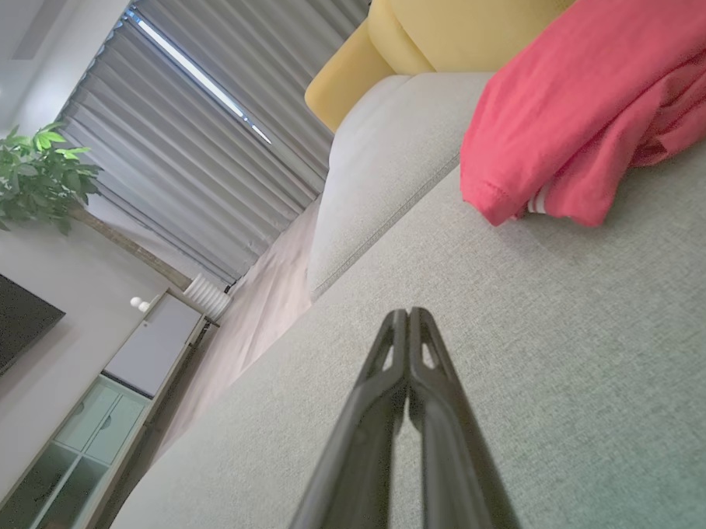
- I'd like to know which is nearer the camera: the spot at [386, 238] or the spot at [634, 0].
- The spot at [634, 0]
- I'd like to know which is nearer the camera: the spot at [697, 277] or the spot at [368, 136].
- The spot at [697, 277]
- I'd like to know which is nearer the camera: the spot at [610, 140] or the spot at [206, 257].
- The spot at [610, 140]
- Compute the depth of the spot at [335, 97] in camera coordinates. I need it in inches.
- 105.9 inches
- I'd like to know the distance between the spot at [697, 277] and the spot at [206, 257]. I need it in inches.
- 171.3 inches
